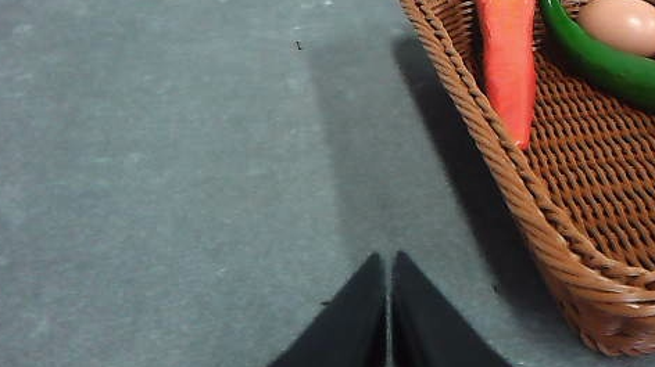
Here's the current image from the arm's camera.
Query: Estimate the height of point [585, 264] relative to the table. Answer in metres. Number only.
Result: 0.065
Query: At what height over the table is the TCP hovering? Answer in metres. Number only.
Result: 0.123
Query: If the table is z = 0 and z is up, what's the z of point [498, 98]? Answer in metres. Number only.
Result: 0.038
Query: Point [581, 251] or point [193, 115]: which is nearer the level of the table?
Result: point [193, 115]
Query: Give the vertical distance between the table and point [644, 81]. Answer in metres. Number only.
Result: 0.034
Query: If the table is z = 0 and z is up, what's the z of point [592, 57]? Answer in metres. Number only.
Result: 0.034
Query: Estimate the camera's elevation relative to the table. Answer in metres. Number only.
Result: 0.215
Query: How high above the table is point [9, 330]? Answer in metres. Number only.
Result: 0.000
